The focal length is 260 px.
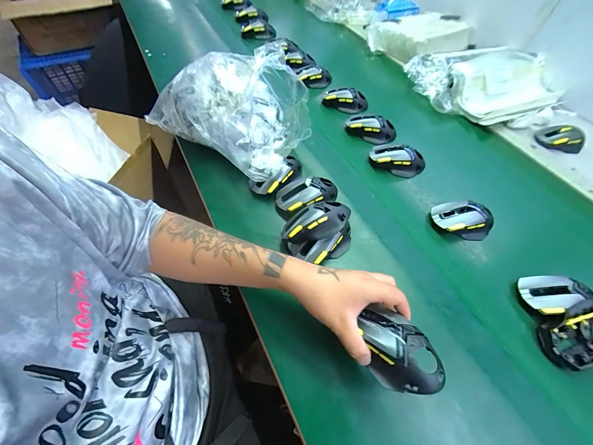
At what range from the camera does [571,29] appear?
598mm

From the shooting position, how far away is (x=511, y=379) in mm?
353

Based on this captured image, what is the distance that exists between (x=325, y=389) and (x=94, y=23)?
170.4 cm

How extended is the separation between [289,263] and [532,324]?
0.39m

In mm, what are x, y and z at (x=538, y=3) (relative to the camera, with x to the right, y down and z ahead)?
(634, -573, 692)

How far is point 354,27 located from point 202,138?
0.73 metres

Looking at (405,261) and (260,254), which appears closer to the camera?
(260,254)

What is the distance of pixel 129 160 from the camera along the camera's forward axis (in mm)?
771

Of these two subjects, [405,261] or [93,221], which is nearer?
[93,221]

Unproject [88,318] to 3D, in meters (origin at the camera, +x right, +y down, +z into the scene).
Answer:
(-0.191, 0.088, 0.242)

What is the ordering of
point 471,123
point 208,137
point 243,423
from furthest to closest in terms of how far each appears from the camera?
point 471,123, point 208,137, point 243,423

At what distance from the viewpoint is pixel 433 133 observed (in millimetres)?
730

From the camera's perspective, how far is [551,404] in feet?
1.12

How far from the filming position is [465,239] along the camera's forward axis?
46.9cm

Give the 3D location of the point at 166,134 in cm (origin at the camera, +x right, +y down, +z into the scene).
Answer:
(-45.1, -30.5, 91.9)

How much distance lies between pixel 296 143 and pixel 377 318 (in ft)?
1.16

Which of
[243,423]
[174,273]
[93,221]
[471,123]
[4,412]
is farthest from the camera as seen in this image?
[471,123]

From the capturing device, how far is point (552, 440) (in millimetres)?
320

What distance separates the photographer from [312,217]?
0.41m

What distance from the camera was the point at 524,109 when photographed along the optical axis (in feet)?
2.06

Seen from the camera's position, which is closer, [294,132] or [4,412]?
[4,412]

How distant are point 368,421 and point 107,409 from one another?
11.36 inches

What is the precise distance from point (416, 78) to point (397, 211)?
0.41 metres
